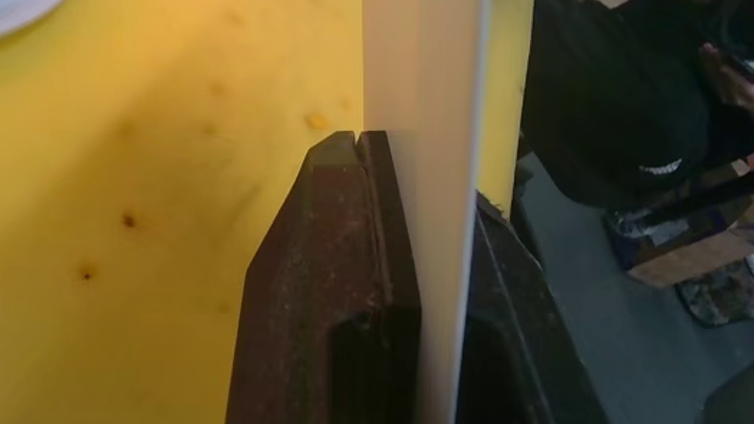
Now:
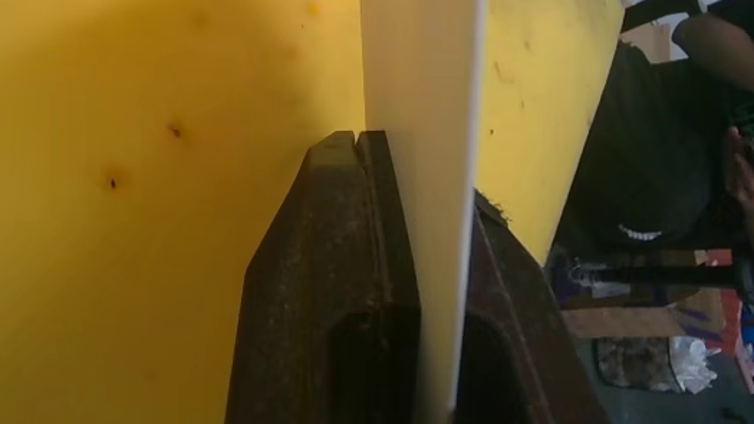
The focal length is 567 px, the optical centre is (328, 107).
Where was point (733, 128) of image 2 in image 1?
[706, 44]
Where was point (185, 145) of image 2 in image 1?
[137, 230]
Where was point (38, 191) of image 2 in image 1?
[29, 299]
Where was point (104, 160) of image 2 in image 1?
[74, 261]
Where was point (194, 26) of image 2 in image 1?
[119, 139]
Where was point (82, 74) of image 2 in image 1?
[39, 205]
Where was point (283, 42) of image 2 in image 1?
[199, 125]
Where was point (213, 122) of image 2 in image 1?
[155, 206]
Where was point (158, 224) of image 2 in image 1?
[131, 296]
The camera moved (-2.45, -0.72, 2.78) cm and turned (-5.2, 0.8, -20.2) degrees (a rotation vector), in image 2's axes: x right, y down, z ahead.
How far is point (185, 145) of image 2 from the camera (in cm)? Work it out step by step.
In image 1: (137, 230)
Lens distortion: small
Corrected for the turn = (137, 230) rotated by (5.2, -0.8, 20.2) degrees = (109, 105)
Disparity in x = 109 - 185 = -76 px
Pixels from centre = 109 - 328 = -219 px
Depth = (focal length × move right - pixels from centre × move ahead) / disparity = (567 × (-2.45) - (-219) × 2.78) / (-76) = (-1389.15 - (-608.82)) / (-76) = -780.33 / (-76) = 10.3 cm
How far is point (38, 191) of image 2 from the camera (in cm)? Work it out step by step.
In image 1: (29, 299)
Lens distortion: small
Corrected for the turn = (29, 299) rotated by (5.2, -0.8, 20.2) degrees = (-14, 132)
Disparity in y = 132 - 191 = -59 px
Pixels from centre = 132 - 107 = 25 px
Depth = (focal length × move down - pixels from centre × move ahead) / disparity = (567 × (-0.72) - 25 × 2.78) / (-59) = (-408.24 - 69.5) / (-59) = -477.74 / (-59) = 8.1 cm
